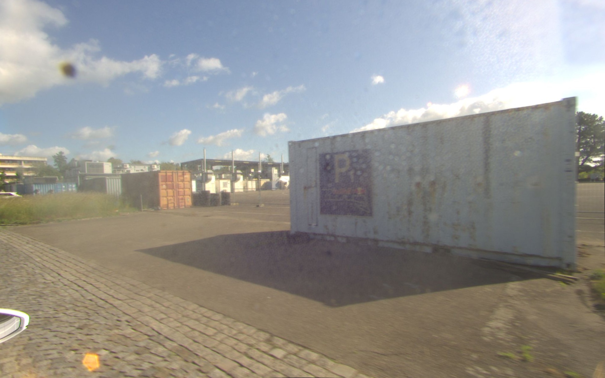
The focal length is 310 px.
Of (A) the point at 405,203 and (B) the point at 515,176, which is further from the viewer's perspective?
(A) the point at 405,203

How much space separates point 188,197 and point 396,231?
735 inches

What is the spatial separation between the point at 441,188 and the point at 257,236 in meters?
5.15

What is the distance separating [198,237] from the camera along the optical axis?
9148 millimetres

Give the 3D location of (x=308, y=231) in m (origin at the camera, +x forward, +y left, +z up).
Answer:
(8.30, -0.14, -0.96)

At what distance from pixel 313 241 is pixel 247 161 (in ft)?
220

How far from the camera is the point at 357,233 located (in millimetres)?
7295

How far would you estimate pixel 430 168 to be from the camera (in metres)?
6.18

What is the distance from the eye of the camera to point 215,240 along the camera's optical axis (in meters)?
8.45

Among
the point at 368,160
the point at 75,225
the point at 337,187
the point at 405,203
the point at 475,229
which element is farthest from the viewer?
the point at 75,225

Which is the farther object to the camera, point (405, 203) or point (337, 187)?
point (337, 187)

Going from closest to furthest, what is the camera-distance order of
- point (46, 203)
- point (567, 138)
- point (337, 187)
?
point (567, 138), point (337, 187), point (46, 203)

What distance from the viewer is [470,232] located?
572 cm

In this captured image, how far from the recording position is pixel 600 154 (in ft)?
233

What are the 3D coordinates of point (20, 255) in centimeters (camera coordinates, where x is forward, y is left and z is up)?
(736, 672, -139)

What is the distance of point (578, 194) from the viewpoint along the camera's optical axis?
4.71 meters

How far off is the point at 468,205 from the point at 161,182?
19546mm

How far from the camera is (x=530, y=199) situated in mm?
5154

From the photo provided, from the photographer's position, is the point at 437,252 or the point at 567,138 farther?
the point at 437,252

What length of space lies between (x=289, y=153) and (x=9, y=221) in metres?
16.0

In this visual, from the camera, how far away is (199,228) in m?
11.0

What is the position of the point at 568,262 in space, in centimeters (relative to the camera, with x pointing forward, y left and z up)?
(483, -414, -102)

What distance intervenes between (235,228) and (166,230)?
2.36m
